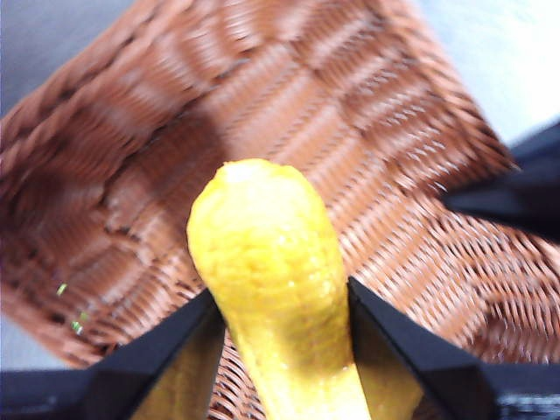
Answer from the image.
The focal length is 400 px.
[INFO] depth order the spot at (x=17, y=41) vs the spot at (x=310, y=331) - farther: The spot at (x=17, y=41)
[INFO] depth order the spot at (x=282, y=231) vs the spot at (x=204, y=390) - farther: The spot at (x=204, y=390)
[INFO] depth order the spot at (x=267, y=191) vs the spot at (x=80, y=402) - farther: The spot at (x=267, y=191)
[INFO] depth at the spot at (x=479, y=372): 9.5 cm
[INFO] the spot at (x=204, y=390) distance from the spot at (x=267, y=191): 7.6 cm
